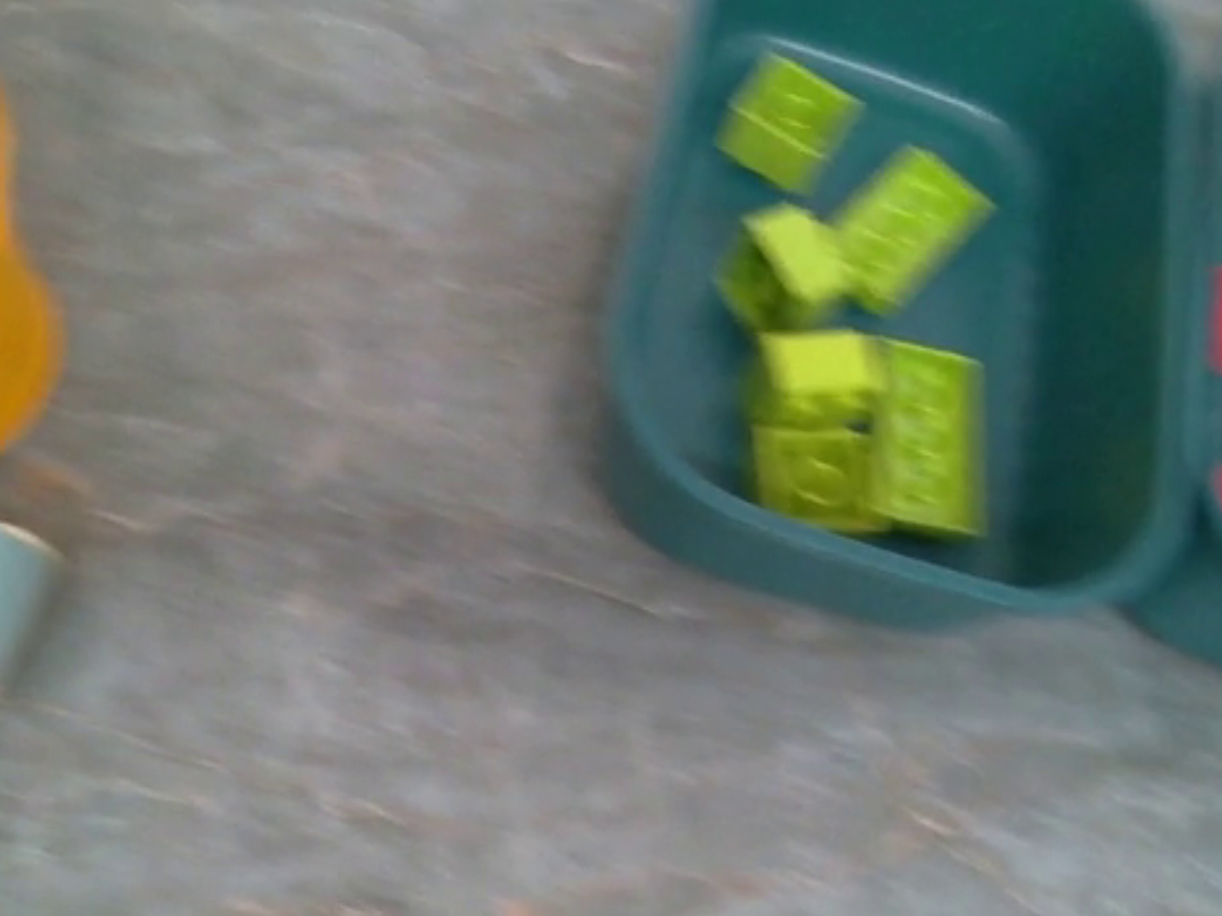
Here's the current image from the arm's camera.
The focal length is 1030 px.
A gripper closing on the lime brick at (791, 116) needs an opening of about 0.037 m.
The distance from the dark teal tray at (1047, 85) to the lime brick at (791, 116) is 0.098 m.
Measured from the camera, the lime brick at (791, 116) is 0.355 m away.
